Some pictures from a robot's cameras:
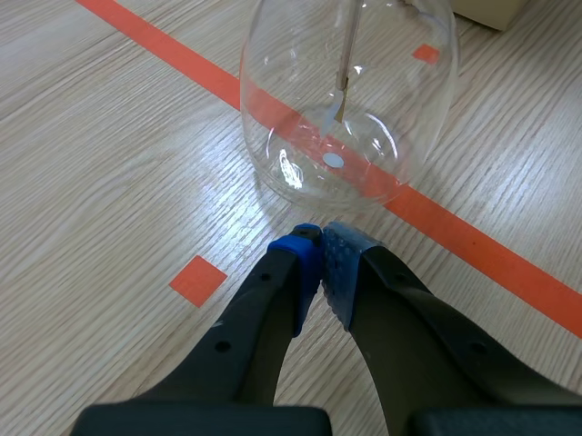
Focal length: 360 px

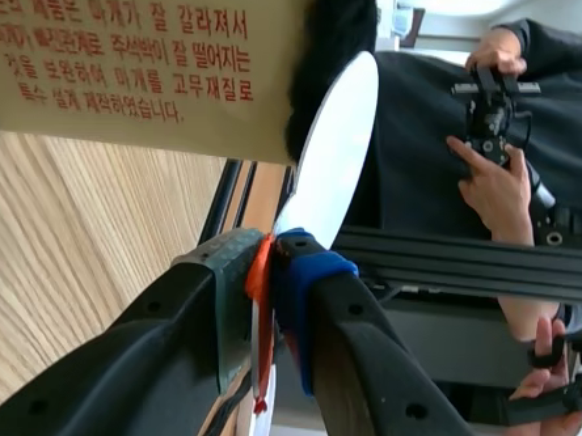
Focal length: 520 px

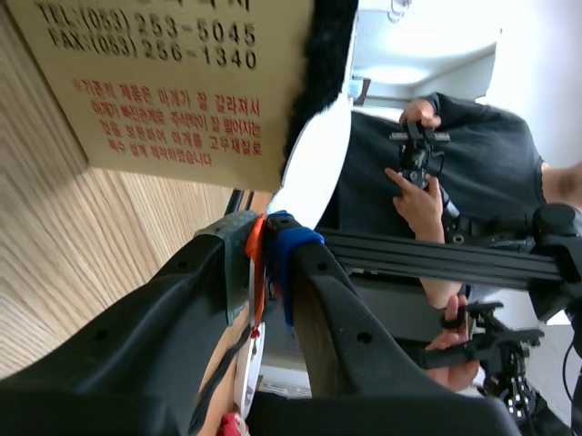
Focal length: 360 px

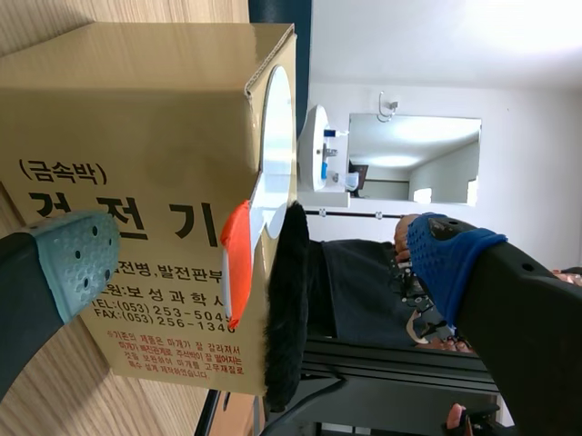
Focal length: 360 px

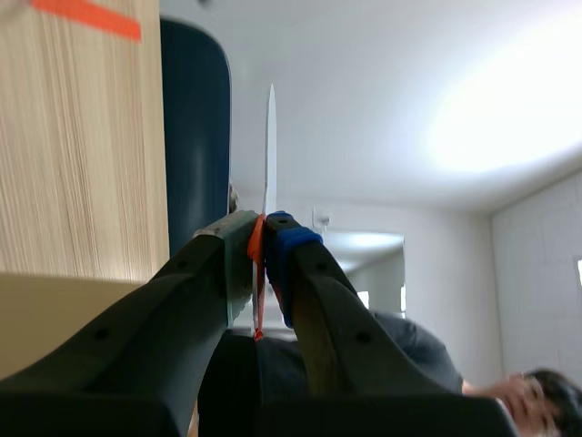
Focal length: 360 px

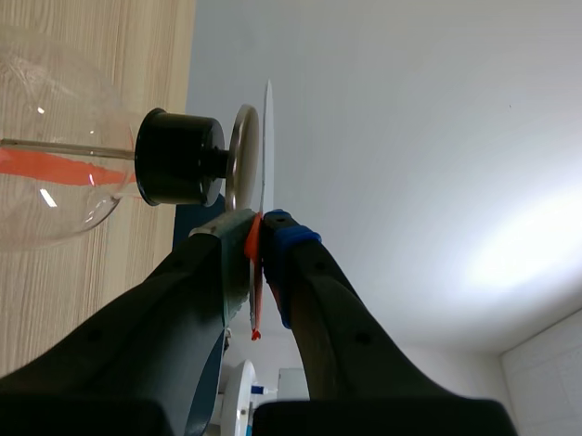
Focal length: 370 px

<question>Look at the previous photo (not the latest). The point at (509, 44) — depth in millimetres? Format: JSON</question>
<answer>{"value_mm": 1194}</answer>
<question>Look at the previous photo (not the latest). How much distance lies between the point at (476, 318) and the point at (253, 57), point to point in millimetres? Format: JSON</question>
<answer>{"value_mm": 2357}</answer>
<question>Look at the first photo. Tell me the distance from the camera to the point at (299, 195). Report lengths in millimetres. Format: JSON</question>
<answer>{"value_mm": 191}</answer>
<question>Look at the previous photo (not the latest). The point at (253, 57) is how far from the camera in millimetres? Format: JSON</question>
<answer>{"value_mm": 1346}</answer>
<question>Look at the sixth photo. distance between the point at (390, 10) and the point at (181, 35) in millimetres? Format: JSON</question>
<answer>{"value_mm": 608}</answer>
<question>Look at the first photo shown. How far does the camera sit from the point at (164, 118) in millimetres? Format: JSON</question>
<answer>{"value_mm": 218}</answer>
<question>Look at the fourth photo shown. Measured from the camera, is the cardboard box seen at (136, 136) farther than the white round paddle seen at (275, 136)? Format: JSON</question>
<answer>{"value": false}</answer>
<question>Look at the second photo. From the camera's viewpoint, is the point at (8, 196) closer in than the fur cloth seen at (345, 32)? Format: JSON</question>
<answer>{"value": false}</answer>
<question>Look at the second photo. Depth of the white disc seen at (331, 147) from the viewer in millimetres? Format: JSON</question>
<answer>{"value_mm": 148}</answer>
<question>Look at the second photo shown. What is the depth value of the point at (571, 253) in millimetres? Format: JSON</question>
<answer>{"value_mm": 752}</answer>
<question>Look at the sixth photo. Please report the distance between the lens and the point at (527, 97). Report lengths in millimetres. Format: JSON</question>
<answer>{"value_mm": 1021}</answer>
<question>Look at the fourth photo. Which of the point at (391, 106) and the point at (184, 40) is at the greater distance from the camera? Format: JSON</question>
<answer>{"value": "point at (391, 106)"}</answer>
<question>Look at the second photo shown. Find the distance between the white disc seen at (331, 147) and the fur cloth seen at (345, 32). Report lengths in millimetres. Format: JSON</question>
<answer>{"value_mm": 37}</answer>
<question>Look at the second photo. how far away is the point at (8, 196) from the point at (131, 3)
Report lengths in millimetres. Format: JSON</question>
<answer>{"value_mm": 90}</answer>
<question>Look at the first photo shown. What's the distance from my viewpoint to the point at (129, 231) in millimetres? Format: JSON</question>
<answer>{"value_mm": 183}</answer>
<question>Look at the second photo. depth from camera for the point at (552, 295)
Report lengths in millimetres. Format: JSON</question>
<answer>{"value_mm": 750}</answer>
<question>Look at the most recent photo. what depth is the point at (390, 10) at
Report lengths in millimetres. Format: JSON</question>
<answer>{"value_mm": 867}</answer>
